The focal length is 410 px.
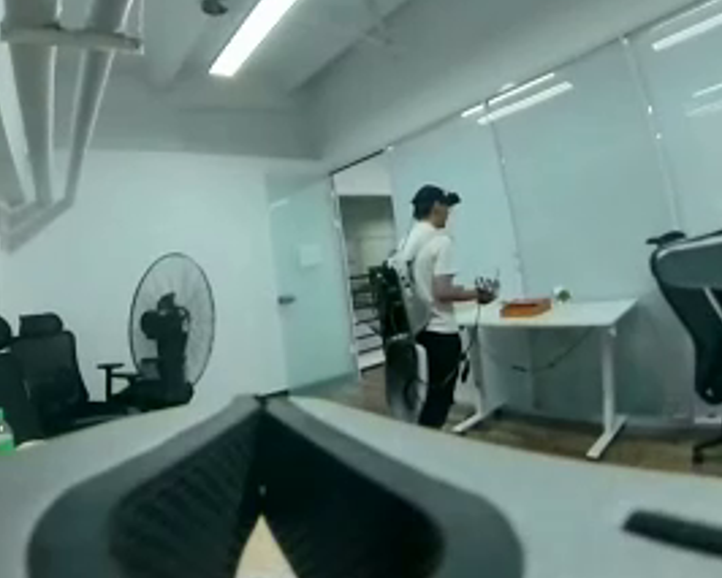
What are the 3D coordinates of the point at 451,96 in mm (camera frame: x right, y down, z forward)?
(749, -1447, 2952)

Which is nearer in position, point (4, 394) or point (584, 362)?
point (4, 394)

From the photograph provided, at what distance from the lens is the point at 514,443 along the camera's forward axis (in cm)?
258.2

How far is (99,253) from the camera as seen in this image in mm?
2802

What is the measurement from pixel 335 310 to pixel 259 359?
3.077 ft

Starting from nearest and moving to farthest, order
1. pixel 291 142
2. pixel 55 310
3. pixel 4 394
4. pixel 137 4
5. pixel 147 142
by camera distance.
1. pixel 4 394
2. pixel 137 4
3. pixel 55 310
4. pixel 147 142
5. pixel 291 142

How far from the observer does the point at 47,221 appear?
2.54m

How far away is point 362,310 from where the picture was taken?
453.3 centimetres

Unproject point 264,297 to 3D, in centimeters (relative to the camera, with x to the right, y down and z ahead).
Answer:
(-87.7, 9.1, 374.0)

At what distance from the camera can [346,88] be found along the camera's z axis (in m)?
3.75

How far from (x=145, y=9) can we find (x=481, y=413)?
3774 millimetres

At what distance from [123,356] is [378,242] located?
8.599 feet

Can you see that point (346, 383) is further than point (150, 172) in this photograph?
Yes

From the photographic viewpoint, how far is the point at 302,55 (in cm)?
342.2

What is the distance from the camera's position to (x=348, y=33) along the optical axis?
312.7cm

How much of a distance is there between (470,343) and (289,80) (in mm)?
3092

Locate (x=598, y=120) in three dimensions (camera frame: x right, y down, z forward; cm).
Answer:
(148.8, -94.4, 227.2)

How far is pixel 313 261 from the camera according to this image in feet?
13.42

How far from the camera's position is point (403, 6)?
9.966 ft

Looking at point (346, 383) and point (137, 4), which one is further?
point (346, 383)

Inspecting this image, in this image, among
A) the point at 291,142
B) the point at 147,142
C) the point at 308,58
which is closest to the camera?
the point at 147,142

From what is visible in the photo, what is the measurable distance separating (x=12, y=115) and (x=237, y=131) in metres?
2.47

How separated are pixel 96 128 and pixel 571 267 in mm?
3744
